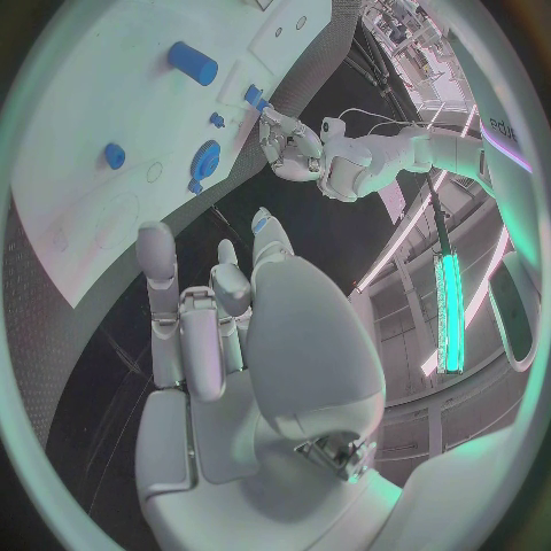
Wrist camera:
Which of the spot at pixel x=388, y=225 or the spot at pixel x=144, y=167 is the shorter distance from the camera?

Of the spot at pixel x=388, y=225 and the spot at pixel x=144, y=167, the one in front from the camera's view is the spot at pixel x=144, y=167.

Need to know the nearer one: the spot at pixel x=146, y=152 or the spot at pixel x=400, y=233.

For the spot at pixel x=146, y=152 versus the spot at pixel x=400, y=233, closer to the camera is the spot at pixel x=146, y=152.

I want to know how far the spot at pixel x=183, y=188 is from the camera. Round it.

From where the picture was taken, the spot at pixel x=183, y=188 is about 22 cm away.

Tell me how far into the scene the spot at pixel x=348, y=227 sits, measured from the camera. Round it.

The spot at pixel x=348, y=227 has a depth from the camera of 107 cm.

